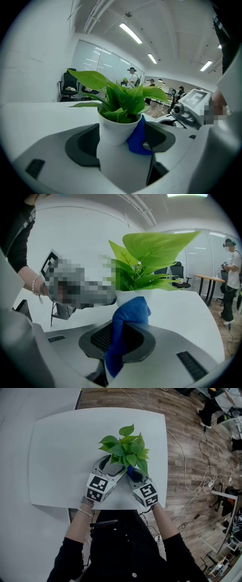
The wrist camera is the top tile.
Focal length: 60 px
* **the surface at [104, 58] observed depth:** 224 cm.
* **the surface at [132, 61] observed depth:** 341 cm.
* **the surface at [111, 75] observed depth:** 276 cm.
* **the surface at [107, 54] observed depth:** 224 cm.
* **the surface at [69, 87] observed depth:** 141 cm.
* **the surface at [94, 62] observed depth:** 203 cm.
